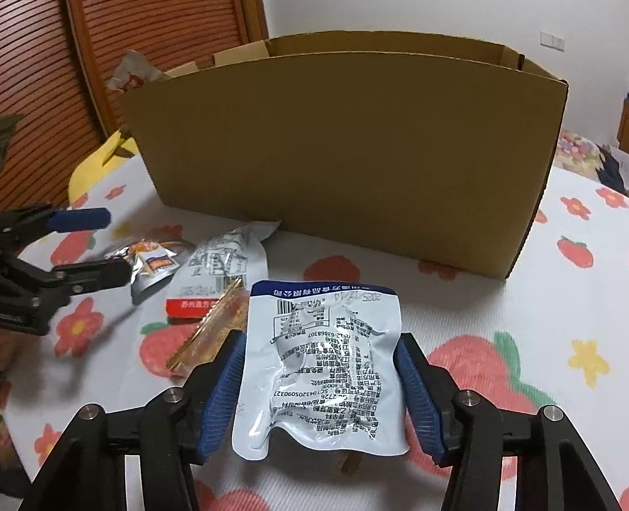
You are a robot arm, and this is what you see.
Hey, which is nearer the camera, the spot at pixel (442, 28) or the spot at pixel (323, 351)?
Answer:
the spot at pixel (323, 351)
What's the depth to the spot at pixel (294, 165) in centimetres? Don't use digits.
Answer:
seventeen centimetres
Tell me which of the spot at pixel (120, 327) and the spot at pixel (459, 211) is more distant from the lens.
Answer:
the spot at pixel (120, 327)
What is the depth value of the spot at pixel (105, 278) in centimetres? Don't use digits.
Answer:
fifteen centimetres
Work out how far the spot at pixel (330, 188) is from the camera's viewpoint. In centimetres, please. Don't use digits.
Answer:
seventeen centimetres
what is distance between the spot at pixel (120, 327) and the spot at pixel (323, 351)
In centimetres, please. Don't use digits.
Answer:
fifteen centimetres
